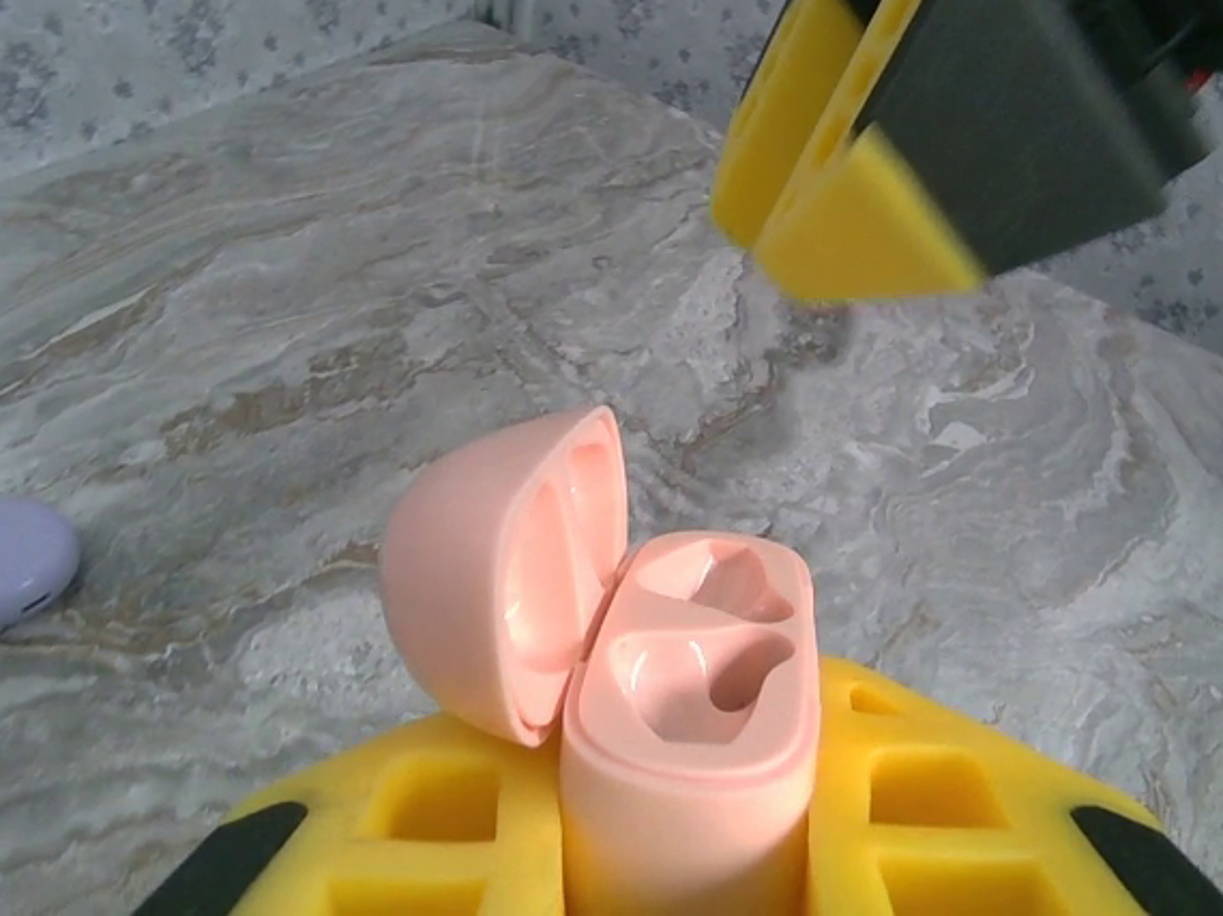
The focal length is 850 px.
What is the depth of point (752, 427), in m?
0.443
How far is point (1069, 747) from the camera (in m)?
0.348
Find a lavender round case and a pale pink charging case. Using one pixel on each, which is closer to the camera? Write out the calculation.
Lavender round case: at (24, 539), depth ≈ 29.2 cm
Pale pink charging case: at (676, 648), depth ≈ 7.5 cm
Comparison: 7.5 < 29.2
Closer to the camera: pale pink charging case
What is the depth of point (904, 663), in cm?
35.9
